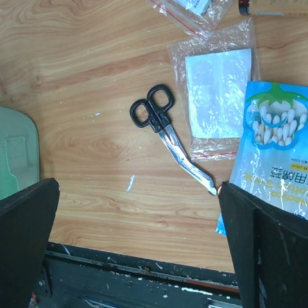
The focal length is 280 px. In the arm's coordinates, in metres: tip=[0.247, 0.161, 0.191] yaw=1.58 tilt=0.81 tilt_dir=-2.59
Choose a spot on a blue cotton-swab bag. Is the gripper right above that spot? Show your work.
Blue cotton-swab bag: at (290, 154)
Spot straight below the gripper: (221, 138)
Gap right in the picture: about 0.069 m
Gap up in the picture: about -0.009 m
Picture right, in the arm's axes = (cos(yaw), sin(yaw)) = (cos(1.58), sin(1.58)) = (-0.009, 1.000)
Picture up, in the arm's axes = (-sin(yaw), cos(yaw)) = (-1.000, -0.009)
Move = gap right * picture right + gap up * picture up = 0.069 * (-0.009, 1.000) + (-0.009) * (-1.000, -0.009) = (0.008, 0.069) m
Target = tip + move = (0.247, 0.161) + (0.008, 0.069) = (0.255, 0.230) m
Length of the move = sqrt(0.008^2 + 0.069^2) = 0.069 m
Lined up (within 0.02 m)? 0.069 >= 0.02, so no
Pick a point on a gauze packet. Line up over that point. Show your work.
Gauze packet: at (218, 87)
Spot straight below the gripper: (221, 138)
Gap right in the picture: about -0.005 m
Gap up in the picture: about 0.054 m
Picture right, in the arm's axes = (cos(yaw), sin(yaw)) = (cos(1.58), sin(1.58)) = (-0.009, 1.000)
Picture up, in the arm's axes = (-sin(yaw), cos(yaw)) = (-1.000, -0.009)
Move = gap right * picture right + gap up * picture up = -0.005 * (-0.009, 1.000) + 0.054 * (-1.000, -0.009) = (-0.054, -0.005) m
Target = tip + move = (0.247, 0.161) + (-0.054, -0.005) = (0.193, 0.156) m
Length of the move = sqrt((-0.054)^2 + (-0.005)^2) = 0.054 m
Lined up already (within 0.02 m)? 0.054 >= 0.02, so no
